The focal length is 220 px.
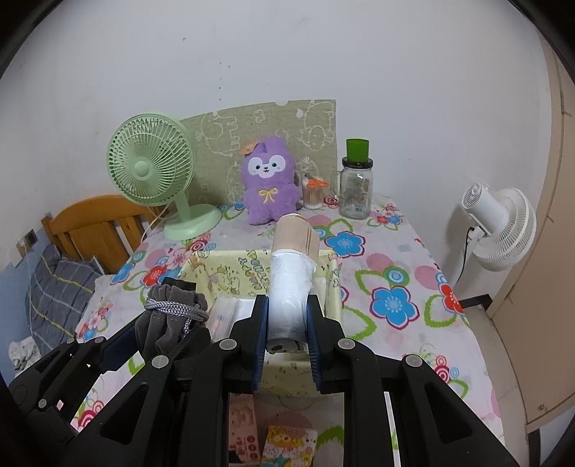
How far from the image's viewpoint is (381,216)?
20.48 inches

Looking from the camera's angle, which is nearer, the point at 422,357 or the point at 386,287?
the point at 422,357

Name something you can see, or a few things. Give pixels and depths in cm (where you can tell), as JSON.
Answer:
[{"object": "white fan", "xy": [499, 230]}, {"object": "flowered cloth", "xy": [391, 280], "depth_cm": 34.7}, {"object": "white roll", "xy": [292, 283], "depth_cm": 12.2}, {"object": "yellow cartoon-print fabric basket", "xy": [230, 276], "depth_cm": 30.7}]

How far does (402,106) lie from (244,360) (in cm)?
67.5

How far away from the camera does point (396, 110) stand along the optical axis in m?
0.474

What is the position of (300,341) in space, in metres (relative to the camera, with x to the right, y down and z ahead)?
(0.007, 0.048, 0.103)

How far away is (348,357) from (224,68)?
25.59 inches

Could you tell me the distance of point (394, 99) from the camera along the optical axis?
0.456 metres

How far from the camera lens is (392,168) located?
57.8 cm

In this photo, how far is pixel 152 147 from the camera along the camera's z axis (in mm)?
349

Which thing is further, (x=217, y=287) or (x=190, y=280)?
(x=217, y=287)

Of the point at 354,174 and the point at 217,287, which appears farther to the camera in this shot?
the point at 354,174

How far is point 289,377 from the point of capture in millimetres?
165

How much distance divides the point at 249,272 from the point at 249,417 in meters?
0.189

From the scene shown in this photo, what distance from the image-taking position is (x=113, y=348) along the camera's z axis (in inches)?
3.51

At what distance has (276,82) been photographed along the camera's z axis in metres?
0.457

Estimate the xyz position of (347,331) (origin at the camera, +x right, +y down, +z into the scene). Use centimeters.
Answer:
(8.5, 11.9, 28.2)

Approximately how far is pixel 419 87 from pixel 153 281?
841 millimetres
